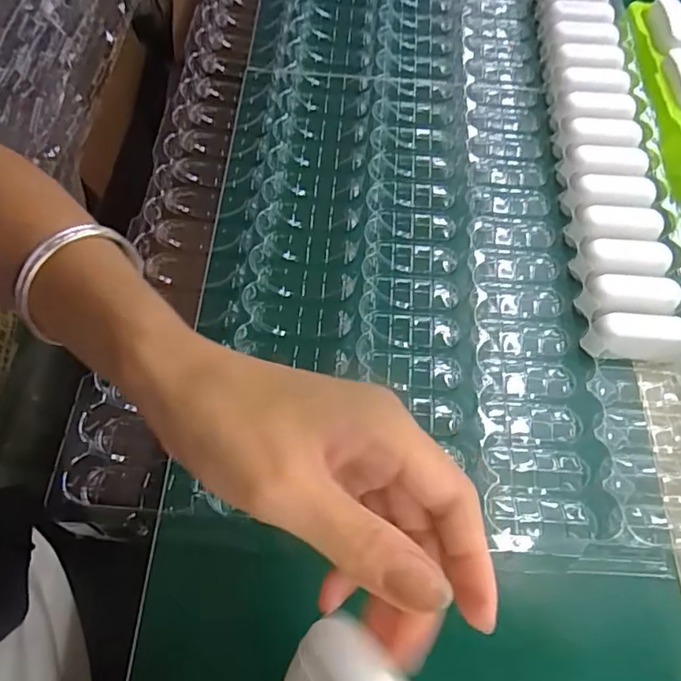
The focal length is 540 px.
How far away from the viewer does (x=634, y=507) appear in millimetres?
307

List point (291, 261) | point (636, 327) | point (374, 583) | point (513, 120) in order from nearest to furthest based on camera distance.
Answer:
point (374, 583) → point (636, 327) → point (291, 261) → point (513, 120)

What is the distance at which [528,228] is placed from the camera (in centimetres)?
41.2

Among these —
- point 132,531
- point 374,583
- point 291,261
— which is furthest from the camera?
point 291,261

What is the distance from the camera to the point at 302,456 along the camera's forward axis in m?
0.17

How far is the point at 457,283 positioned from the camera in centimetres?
38.6

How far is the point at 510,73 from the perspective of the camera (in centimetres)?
49.3

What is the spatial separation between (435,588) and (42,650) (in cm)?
33.1

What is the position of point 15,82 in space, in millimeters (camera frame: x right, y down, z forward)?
(-426, -336, 745)

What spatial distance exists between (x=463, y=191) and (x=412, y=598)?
340 mm

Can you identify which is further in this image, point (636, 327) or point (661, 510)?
point (636, 327)

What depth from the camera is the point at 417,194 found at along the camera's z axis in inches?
16.89

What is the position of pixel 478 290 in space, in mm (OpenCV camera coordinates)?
(98, -34, 380)

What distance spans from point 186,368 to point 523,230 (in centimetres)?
30.9

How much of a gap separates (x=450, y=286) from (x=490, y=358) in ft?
0.21

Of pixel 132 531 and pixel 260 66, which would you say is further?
pixel 260 66

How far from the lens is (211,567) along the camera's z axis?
11.97 inches

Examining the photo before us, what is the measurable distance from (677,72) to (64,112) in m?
0.82

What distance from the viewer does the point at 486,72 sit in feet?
1.61

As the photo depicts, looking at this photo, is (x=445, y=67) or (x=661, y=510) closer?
(x=661, y=510)

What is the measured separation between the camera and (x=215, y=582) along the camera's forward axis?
0.30 metres

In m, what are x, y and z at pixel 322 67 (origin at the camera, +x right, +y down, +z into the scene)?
(-0.015, -0.237, 0.491)

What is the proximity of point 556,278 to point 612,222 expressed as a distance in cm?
5.5
